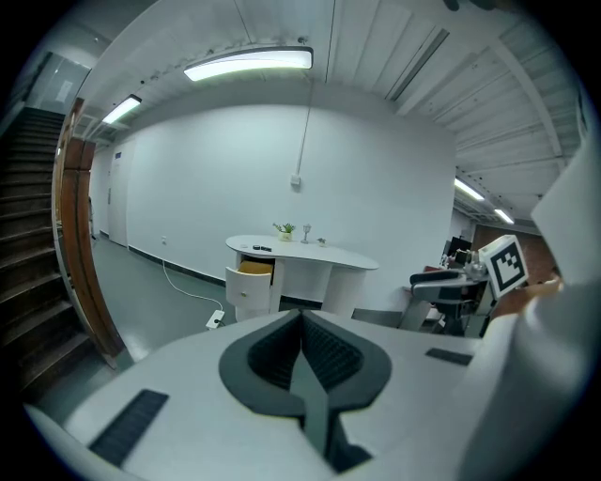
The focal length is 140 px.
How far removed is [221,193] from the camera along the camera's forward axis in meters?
1.435

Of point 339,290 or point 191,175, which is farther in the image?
point 191,175

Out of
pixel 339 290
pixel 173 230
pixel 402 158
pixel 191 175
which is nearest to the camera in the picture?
pixel 339 290

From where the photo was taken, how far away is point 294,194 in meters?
1.395

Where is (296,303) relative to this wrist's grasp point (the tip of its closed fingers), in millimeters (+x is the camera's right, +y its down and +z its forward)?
(-68, 717, 1498)

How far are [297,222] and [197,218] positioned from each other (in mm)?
1233

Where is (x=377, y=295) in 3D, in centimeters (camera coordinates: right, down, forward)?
(93.3, 68.1, 153.9)

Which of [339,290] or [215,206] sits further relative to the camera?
[215,206]

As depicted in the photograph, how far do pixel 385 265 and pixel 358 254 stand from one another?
17.96 inches

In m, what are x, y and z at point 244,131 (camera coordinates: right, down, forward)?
(-0.632, -1.203, 1.297)

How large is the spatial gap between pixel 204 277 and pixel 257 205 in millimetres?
1215

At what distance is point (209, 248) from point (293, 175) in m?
1.302

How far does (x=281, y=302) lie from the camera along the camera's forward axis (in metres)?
1.602

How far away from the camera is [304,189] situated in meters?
1.380

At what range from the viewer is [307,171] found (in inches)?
52.97

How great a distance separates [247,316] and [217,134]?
198.8cm

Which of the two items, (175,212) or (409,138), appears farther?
(175,212)

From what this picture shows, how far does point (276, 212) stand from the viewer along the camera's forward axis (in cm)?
143.6

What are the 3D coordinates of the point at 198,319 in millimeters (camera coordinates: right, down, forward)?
(-950, 745, 1040)

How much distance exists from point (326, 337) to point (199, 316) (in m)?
1.565

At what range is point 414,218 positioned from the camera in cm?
135.2

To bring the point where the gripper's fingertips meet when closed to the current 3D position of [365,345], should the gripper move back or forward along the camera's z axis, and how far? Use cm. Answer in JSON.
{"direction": "back", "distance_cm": 5.4}

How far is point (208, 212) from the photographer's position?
4.866 ft

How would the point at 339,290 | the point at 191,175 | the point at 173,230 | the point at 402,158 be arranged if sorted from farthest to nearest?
the point at 173,230 → the point at 191,175 → the point at 402,158 → the point at 339,290

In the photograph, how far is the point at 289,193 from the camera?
4.579 ft

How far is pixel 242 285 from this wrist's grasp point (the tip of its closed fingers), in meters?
0.696

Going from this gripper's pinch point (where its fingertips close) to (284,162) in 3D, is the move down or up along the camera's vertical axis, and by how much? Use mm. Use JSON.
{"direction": "up", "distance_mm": 840}
